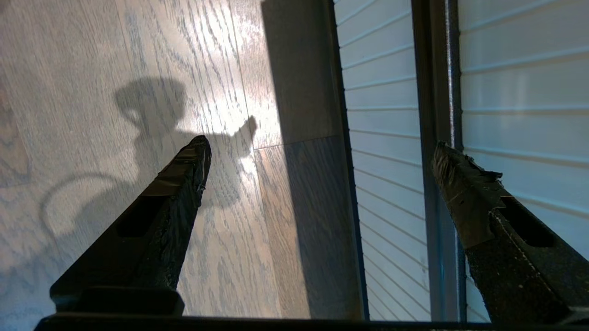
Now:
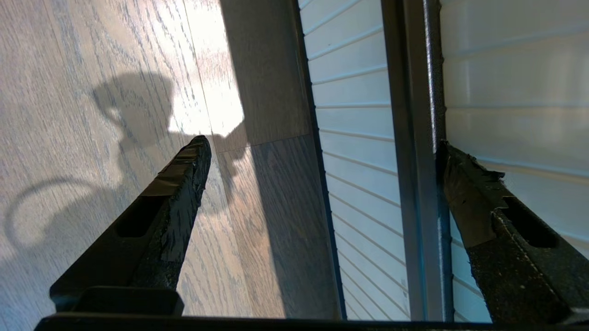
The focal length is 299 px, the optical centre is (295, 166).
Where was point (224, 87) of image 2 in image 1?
[263, 91]
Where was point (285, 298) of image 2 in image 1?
[308, 286]
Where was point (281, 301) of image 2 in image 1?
[305, 289]
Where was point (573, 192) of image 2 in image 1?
[556, 173]
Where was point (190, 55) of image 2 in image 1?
[234, 63]
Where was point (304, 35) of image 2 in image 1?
[340, 47]
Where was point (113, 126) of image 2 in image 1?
[164, 124]
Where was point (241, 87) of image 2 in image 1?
[277, 91]
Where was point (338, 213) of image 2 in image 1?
[364, 203]
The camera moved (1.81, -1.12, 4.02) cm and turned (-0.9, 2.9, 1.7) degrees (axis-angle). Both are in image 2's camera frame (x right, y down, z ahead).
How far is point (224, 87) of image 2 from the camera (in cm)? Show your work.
Same point in image 1: (263, 91)
Lens distortion: small
Corrected for the turn = (263, 91) rotated by (0.9, -2.9, -1.7) degrees = (245, 87)
Shift in x = 245 - 224 = 21 px
Pixels from centre = 245 - 295 = -50 px
Depth = (focal length · move right - pixels from centre · move ahead) / shift = (299 · 1.81 - (-50) · 4.02) / 21 = (541.19 - (-201)) / 21 = 742.19 / 21 = 35.3 cm
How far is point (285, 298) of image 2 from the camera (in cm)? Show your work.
Same point in image 1: (308, 286)
Lens distortion: small
Corrected for the turn = (308, 286) rotated by (0.9, -2.9, -1.7) degrees = (296, 280)
Shift in y = 280 - 298 = -18 px
Pixels from centre = 280 - 166 = 114 px
Depth = (focal length · move down - pixels from centre · move ahead) / shift = (299 · (-1.12) - 114 · 4.02) / (-18) = (-334.88 - 458.28) / (-18) = -793.16 / (-18) = 44.1 cm
